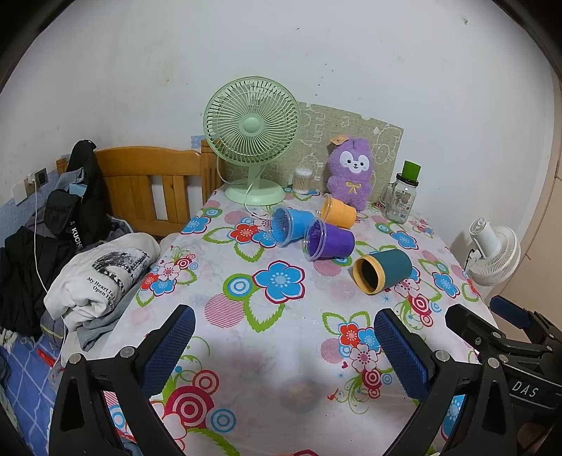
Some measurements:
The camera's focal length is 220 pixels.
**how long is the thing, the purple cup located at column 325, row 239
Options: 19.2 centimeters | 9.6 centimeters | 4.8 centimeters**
9.6 centimeters

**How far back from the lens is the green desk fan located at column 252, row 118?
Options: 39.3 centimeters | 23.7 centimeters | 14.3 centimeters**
39.3 centimeters

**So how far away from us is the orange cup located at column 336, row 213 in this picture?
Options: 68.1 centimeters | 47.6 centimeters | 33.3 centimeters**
47.6 centimeters

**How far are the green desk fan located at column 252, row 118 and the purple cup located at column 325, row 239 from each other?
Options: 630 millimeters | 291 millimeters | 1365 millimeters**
291 millimeters

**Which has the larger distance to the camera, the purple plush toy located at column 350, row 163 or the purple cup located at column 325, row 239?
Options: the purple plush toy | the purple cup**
the purple plush toy

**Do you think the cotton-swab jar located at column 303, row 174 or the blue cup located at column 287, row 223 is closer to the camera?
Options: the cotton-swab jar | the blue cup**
the blue cup

